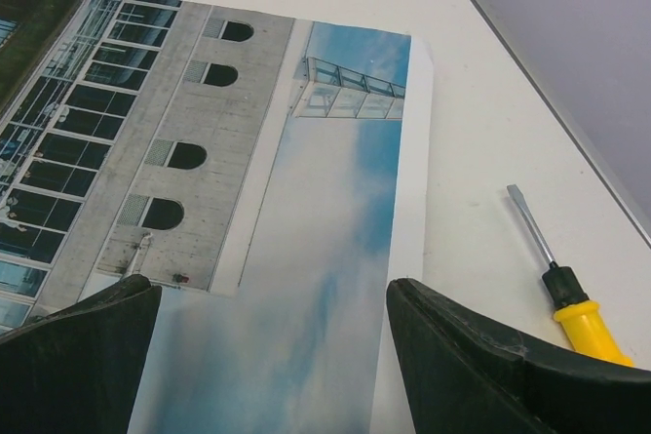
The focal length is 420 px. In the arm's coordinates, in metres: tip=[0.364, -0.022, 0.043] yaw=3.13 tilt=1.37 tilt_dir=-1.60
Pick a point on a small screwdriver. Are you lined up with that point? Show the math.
Small screwdriver: pixel (577, 309)
Spot straight below the gripper: (263, 321)
Gap right in the picture ≈ 0.145 m
Gap up in the picture ≈ 0.007 m
Picture right, in the arm's axes = (cos(yaw), sin(yaw)) = (cos(3.13), sin(3.13)) = (-1.000, 0.012)
Picture up, in the arm's axes = (-sin(yaw), cos(yaw)) = (-0.012, -1.000)
Move = gap right * picture right + gap up * picture up = 0.145 * (-1.000, 0.012) + 0.007 * (-0.012, -1.000) = (-0.145, -0.005) m
Target = tip + move = (0.364, -0.022) + (-0.145, -0.005) = (0.219, -0.027) m
Distance to move = sqrt((-0.145)^2 + (-0.005)^2) = 0.145 m
Lined up (within 0.02 m)? 0.145 >= 0.02, so no
